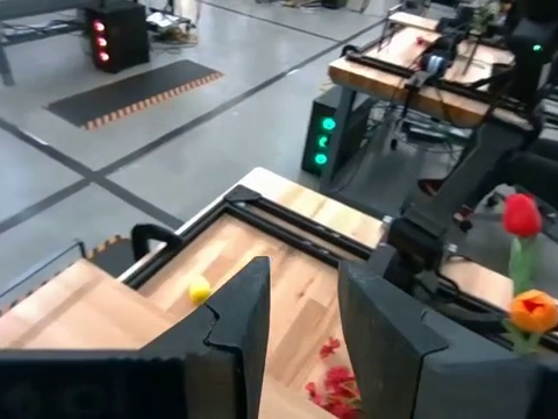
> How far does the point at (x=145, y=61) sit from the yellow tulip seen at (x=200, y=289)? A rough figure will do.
3.5 m
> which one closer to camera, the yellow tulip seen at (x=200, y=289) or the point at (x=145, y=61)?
the yellow tulip seen at (x=200, y=289)
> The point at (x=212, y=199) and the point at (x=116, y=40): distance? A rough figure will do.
2.0 m
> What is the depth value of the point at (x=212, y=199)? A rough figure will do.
2.2 m
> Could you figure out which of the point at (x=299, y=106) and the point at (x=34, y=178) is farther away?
the point at (x=299, y=106)
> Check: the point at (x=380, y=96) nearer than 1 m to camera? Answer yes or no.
no
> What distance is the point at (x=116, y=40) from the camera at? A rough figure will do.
3.2 m
